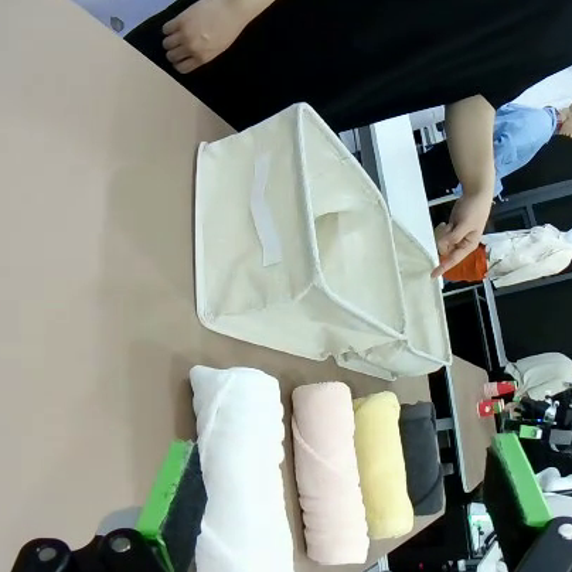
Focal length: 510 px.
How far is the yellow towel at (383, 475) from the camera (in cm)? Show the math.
True size ≈ 20.6 cm
Opposite edges: (373, 395), (391, 537)
Size in pixels = √((391 - 373)² + (537 - 395)²) = 143 px
Depth = focal length × true size / size in pixels = 510 × 20.6 / 143 = 73.5 cm
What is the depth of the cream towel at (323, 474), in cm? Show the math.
True size ≈ 7.3 cm
Opposite edges: (296, 478), (358, 471)
Size in pixels = √((358 - 296)² + (478 - 471)²) = 62 px
Depth = focal length × true size / size in pixels = 510 × 7.3 / 62 = 60.0 cm
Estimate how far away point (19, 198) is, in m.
0.31
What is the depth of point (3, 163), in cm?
30.3
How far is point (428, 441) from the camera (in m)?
0.89
